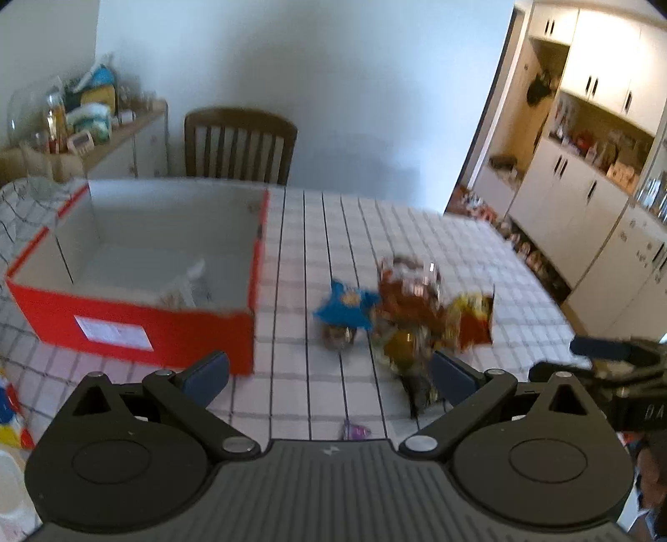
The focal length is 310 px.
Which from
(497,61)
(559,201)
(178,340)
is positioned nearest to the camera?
(178,340)

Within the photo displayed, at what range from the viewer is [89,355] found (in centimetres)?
25.8

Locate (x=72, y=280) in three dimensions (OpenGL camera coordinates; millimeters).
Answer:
(-346, -3, -314)

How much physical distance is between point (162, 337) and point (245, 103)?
1039 mm

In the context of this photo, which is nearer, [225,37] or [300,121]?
[225,37]

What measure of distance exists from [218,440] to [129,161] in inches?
37.75

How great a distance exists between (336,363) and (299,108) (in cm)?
101.5

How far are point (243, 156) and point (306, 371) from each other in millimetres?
1000

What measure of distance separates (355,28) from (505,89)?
86.82 inches

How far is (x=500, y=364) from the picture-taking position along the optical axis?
37.0 cm

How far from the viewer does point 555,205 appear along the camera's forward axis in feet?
6.01

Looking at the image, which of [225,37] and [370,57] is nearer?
[225,37]

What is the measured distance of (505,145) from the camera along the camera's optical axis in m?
2.57

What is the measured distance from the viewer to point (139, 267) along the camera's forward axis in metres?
0.37

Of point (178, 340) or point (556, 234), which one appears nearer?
point (178, 340)

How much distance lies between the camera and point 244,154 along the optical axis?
1.08 metres

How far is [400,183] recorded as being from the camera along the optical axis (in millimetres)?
1299

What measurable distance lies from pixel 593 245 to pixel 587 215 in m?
0.21

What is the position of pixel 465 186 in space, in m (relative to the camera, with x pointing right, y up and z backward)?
(1.402, 0.951, -2.932)

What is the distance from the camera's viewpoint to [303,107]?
103.3 cm

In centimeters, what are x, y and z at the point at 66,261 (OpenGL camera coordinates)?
(-34.0, 2.2, -29.6)

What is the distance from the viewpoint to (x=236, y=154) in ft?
3.58

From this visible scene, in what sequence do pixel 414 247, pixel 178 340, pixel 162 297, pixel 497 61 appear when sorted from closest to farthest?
pixel 178 340 < pixel 162 297 < pixel 414 247 < pixel 497 61
